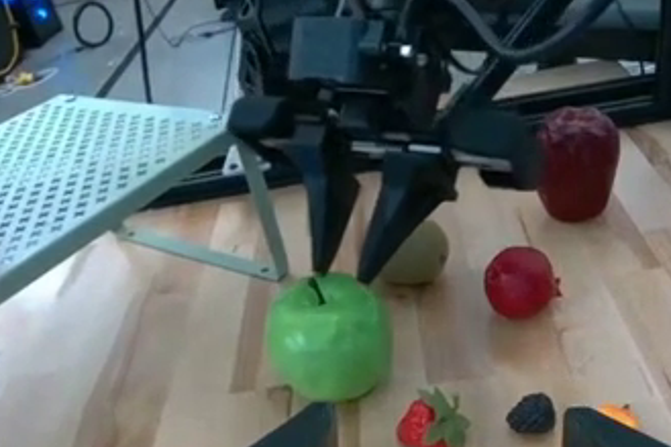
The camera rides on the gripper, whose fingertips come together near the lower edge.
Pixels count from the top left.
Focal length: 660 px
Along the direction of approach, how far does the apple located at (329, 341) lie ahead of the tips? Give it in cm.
~25.3 centimeters.
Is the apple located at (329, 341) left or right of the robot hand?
Left.
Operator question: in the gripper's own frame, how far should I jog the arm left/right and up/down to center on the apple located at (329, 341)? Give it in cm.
Left: 4.6 centimeters, down: 8.7 centimeters.
